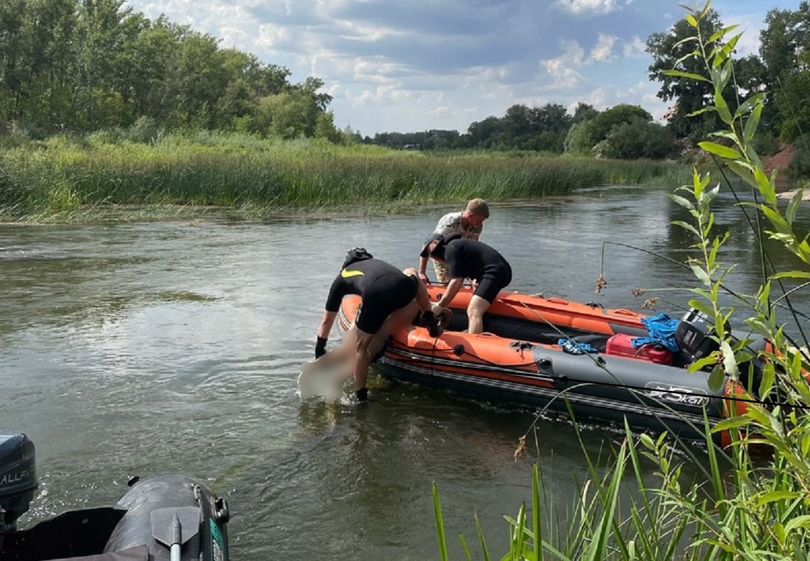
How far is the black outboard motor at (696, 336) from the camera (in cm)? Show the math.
Endpoints: (687, 311), (703, 357)
Physical size ≈ 32.4 cm
Size in pixels = √((703 - 687)² + (357 - 311)²) = 49 px
Focal length ≈ 800 px
Distance from the camera = focal length × physical size / size in pixels = 800 × 32.4 / 49 = 529.0 cm
